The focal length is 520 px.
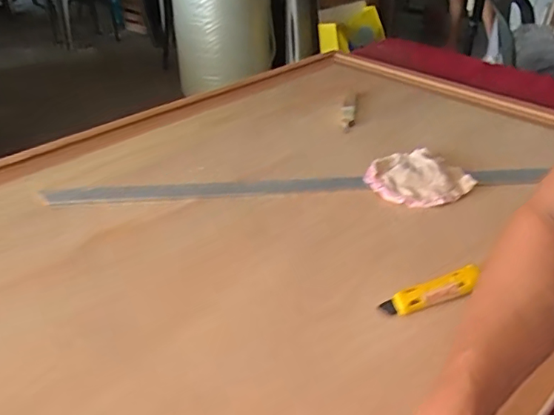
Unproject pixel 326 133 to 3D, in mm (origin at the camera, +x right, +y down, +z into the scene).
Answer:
(97, -146, 1030)

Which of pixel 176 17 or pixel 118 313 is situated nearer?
pixel 118 313

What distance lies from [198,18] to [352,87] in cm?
176.3

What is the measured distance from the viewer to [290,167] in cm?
93.9

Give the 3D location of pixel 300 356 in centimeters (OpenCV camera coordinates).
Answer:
(2.6, 16.7, 58.7)

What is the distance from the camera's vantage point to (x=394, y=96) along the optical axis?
1.163m

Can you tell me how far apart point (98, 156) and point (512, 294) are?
0.793 m

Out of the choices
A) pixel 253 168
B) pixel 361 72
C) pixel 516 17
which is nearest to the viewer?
pixel 253 168

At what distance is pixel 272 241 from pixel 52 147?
49.6cm

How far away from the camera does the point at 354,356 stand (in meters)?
0.582

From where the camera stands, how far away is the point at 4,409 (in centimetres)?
54.8

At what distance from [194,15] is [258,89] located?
1.674 m

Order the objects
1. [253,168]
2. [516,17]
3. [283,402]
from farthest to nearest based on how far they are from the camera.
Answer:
[516,17]
[253,168]
[283,402]

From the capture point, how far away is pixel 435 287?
0.647 metres

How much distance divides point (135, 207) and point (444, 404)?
61.2cm

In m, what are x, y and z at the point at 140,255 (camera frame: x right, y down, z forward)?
(-0.192, 0.067, 0.735)

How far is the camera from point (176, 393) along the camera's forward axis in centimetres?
55.9

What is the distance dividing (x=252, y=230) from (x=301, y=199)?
103 millimetres

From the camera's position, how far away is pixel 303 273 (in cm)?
70.5

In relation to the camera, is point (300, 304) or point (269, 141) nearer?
point (300, 304)

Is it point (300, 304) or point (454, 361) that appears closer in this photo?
point (454, 361)

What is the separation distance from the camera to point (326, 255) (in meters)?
0.738

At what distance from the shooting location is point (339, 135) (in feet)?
3.362
